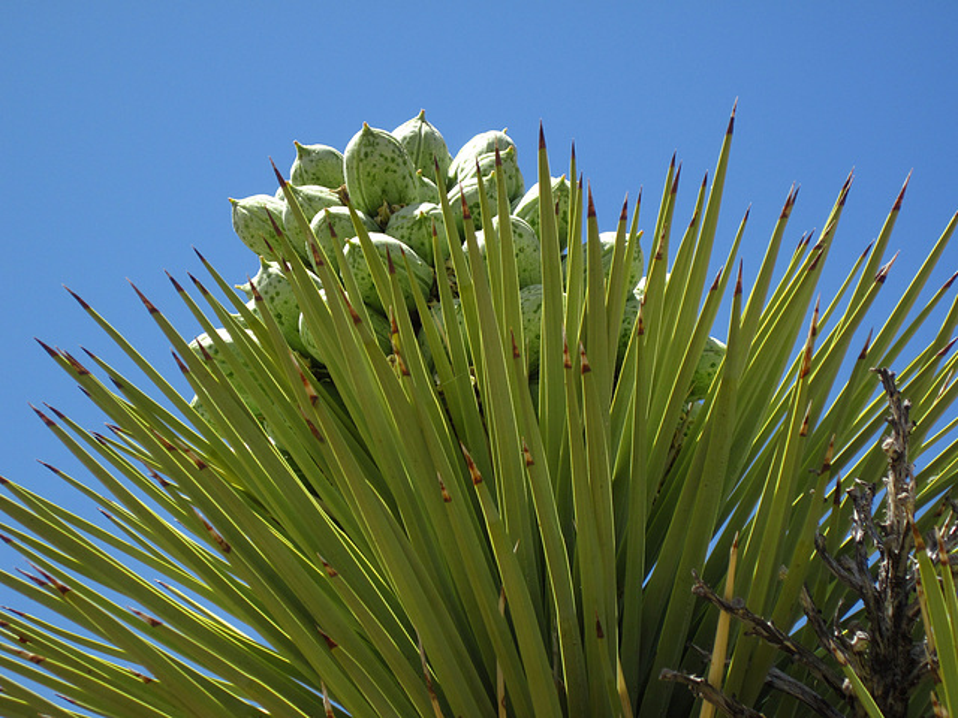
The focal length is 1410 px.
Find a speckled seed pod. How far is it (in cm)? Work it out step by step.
Location: (377, 172)
Edges: (362, 124), (392, 205)
Apparent size = √((392 − 362)² + (205 − 124)²) = 86 px
Real size ≈ 6.2 cm
Depth = focal length × real size ÷ apparent size = 1410 × 6.2 ÷ 86 = 101.7 cm
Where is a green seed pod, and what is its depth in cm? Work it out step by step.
Location: (279, 299)
Edges: (261, 261), (303, 350)
Apparent size = √((303 − 261)² + (350 − 261)²) = 98 px
Real size ≈ 6.7 cm
Depth = focal length × real size ÷ apparent size = 1410 × 6.7 ÷ 98 = 96.4 cm
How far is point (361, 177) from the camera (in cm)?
101.6
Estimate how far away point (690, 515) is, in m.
0.739
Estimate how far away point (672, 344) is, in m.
0.837
